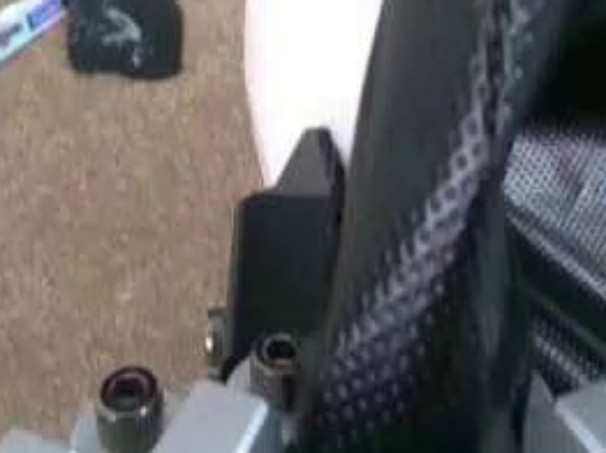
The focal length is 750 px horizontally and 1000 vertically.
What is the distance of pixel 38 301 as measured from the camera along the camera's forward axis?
0.443m

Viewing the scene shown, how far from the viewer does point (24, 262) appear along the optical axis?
1.477 ft

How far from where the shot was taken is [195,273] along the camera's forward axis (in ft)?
1.537

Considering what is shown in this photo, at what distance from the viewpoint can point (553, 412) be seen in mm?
85

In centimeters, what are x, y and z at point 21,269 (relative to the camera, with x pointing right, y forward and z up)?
(-17.0, 44.8, -1.9)

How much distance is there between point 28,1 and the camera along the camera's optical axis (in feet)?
1.682

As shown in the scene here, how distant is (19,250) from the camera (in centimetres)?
45.2

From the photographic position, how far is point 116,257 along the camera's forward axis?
1.517ft

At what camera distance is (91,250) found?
0.461m

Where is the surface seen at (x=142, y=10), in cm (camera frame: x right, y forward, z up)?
(-11.5, 52.5, 11.6)

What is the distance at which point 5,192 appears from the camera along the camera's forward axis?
0.464m

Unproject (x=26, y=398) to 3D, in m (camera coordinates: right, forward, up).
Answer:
(-0.157, 0.422, -0.073)
